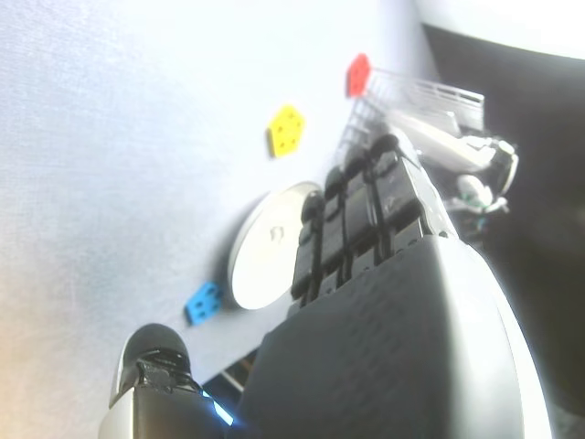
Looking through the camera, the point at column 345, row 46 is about 36.8 cm away.
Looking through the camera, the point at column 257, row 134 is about 31.0 cm away.
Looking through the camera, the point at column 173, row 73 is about 21.8 cm away.
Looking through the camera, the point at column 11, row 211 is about 17.2 cm away.
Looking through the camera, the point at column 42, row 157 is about 17.5 cm away.
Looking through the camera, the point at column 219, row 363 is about 42.4 cm away.
